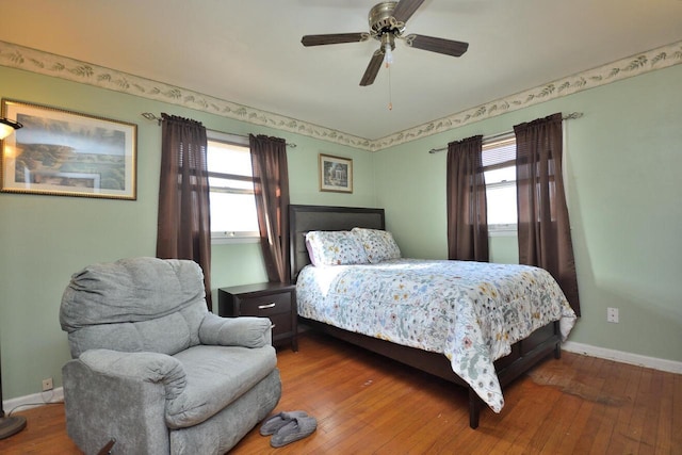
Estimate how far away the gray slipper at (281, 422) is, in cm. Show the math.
Opposite edges: (259, 433), (306, 413)
Physical size across the view ≈ 29.6 cm
Apparent size = √((306 - 259)² + (433 - 413)²) = 51 px
Focal length ≈ 310 px
Distance = focal length × physical size / apparent size = 310 × 29.6 / 51 = 179.9 cm
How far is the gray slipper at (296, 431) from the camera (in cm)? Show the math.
Opposite edges: (270, 439), (317, 421)
Physical size across the view ≈ 28.0 cm
Apparent size = √((317 - 270)² + (439 - 421)²) = 50 px
Distance = focal length × physical size / apparent size = 310 × 28.0 / 50 = 173.6 cm
